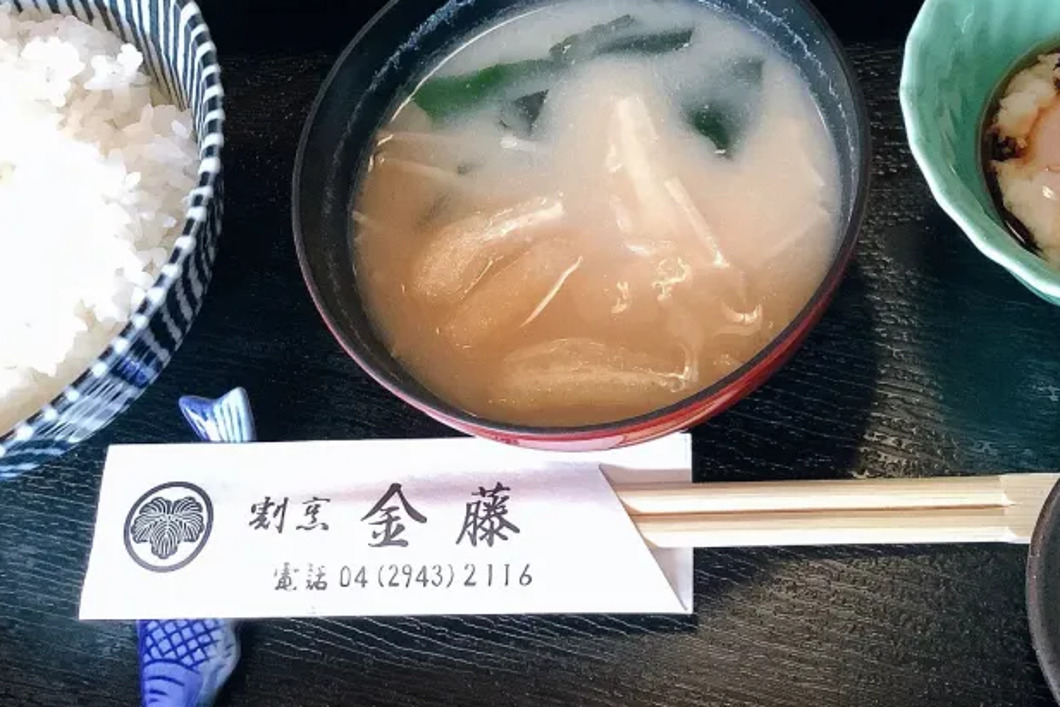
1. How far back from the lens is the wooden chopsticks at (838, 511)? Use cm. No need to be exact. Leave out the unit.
31
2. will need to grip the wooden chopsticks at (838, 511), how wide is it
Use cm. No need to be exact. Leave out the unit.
1
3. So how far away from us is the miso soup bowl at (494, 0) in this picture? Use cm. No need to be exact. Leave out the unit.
34
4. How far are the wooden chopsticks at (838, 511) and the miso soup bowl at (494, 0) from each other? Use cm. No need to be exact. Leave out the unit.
13
